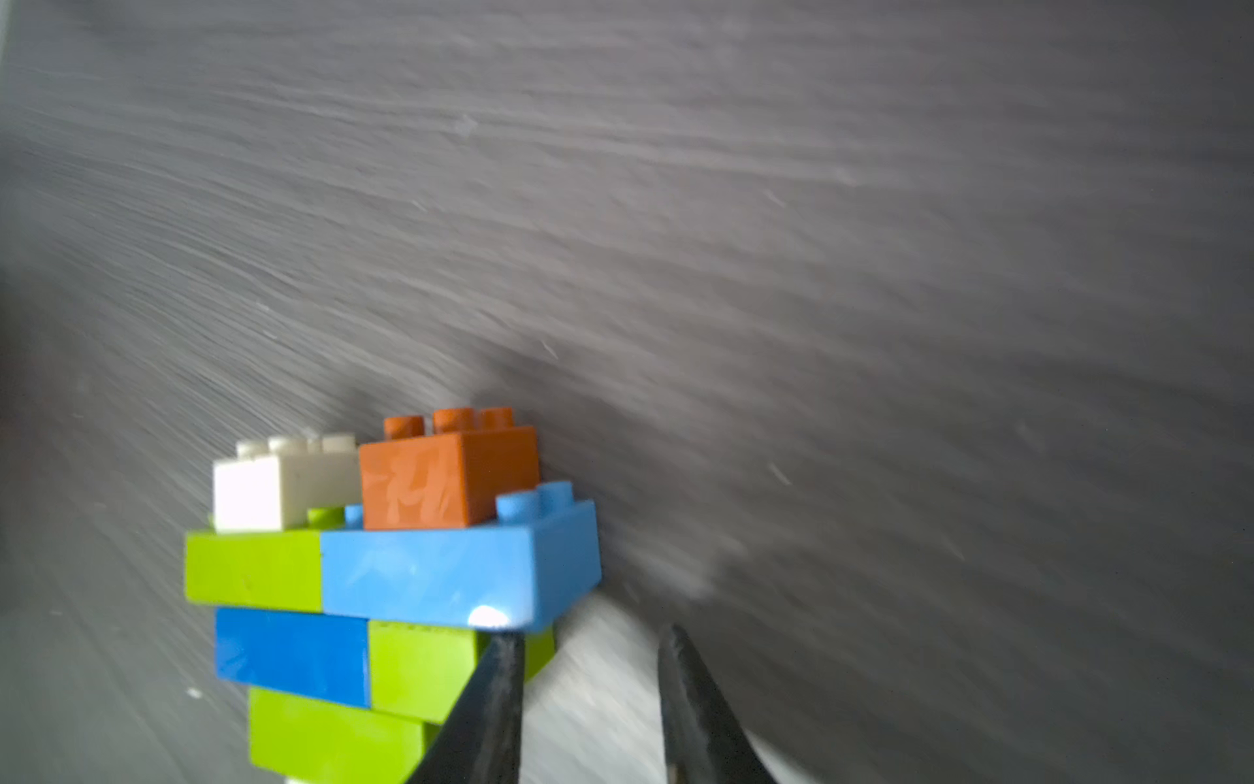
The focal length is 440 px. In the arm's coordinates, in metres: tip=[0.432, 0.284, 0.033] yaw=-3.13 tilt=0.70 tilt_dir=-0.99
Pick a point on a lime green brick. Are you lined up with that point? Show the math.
Lime green brick: at (245, 570)
Going straight down, the gripper lands at: (657, 623)
Gap right in the image ≈ -0.101 m
Gap up in the image ≈ 0.009 m
Image right, in the arm's axes = (cos(yaw), sin(yaw)) = (cos(-3.13), sin(-3.13)) = (-1.000, -0.012)
Image up, in the arm's axes = (-sin(yaw), cos(yaw)) = (0.012, -1.000)
Move = gap right × image right + gap up × image up = -0.101 × (-1.000, -0.012) + 0.009 × (0.012, -1.000) = (0.101, -0.008) m
Target = tip + move = (0.432, 0.284) + (0.101, -0.008) = (0.533, 0.276) m
Distance to move = √(0.101² + (-0.008)²) = 0.101 m
Lined up (within 0.02 m)? 0.101 ≥ 0.02, so no
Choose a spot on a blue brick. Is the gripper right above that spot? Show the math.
Blue brick: at (302, 654)
Going straight down, the gripper lands at: (657, 623)
Gap right in the image ≈ -0.079 m
Gap up in the image ≈ -0.008 m
Image right, in the arm's axes = (cos(yaw), sin(yaw)) = (cos(-3.13), sin(-3.13)) = (-1.000, -0.012)
Image up, in the arm's axes = (-sin(yaw), cos(yaw)) = (0.012, -1.000)
Move = gap right × image right + gap up × image up = -0.079 × (-1.000, -0.012) + (-0.008) × (0.012, -1.000) = (0.079, 0.009) m
Target = tip + move = (0.432, 0.284) + (0.079, 0.009) = (0.511, 0.293) m
Distance to move = √(0.079² + 0.009²) = 0.080 m
Lined up (within 0.02 m)? 0.080 ≥ 0.02, so no
